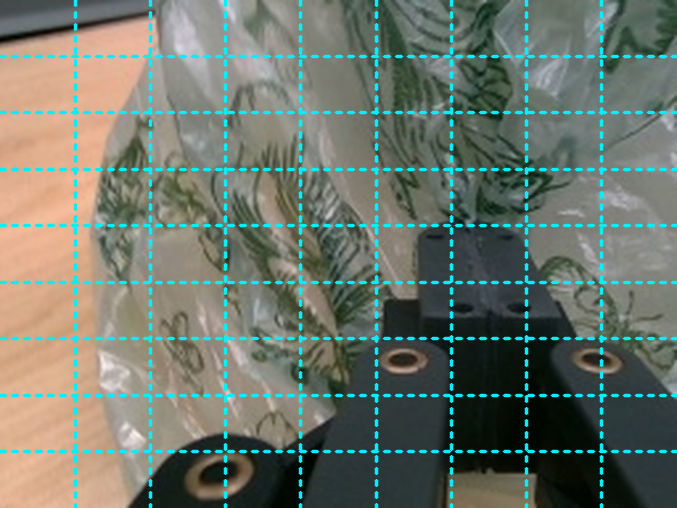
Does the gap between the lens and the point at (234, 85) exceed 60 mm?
yes
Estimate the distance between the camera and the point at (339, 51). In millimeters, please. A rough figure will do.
It's about 112 mm away.
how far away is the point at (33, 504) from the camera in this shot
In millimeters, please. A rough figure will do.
That's 189 mm.
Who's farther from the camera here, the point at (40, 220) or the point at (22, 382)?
That would be the point at (40, 220).
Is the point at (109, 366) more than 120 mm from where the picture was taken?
yes
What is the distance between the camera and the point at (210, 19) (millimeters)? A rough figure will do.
I'd estimate 130 mm.
